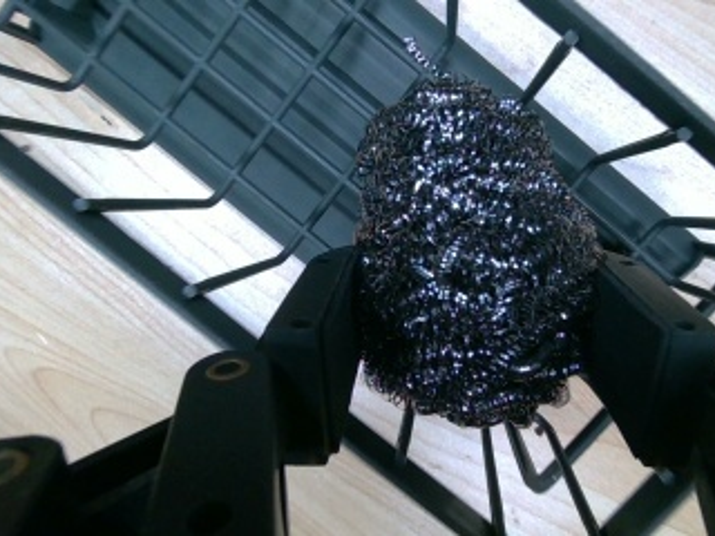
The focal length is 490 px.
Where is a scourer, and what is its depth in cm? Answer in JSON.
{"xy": [479, 244], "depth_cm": 7.6}
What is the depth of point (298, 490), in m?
0.210
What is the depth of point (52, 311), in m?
0.203
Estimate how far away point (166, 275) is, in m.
0.100
